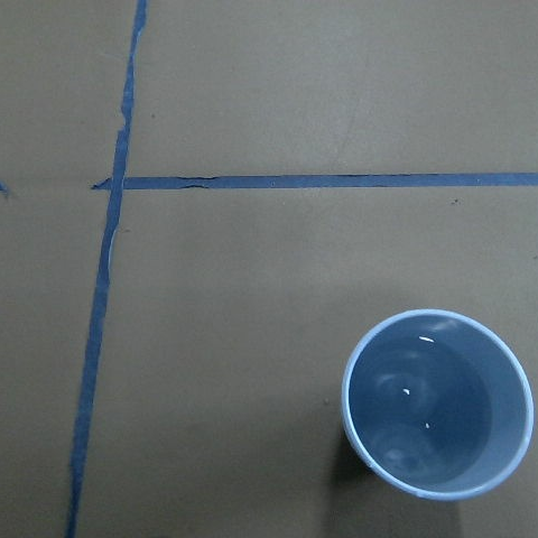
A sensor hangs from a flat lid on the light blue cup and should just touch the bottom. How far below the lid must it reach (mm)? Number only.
101

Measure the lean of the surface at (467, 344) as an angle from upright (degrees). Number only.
6

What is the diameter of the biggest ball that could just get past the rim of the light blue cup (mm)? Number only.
73

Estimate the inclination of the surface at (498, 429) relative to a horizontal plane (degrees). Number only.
84

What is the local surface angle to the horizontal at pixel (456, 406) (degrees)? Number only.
81

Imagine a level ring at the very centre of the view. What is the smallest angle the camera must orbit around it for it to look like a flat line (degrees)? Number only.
70

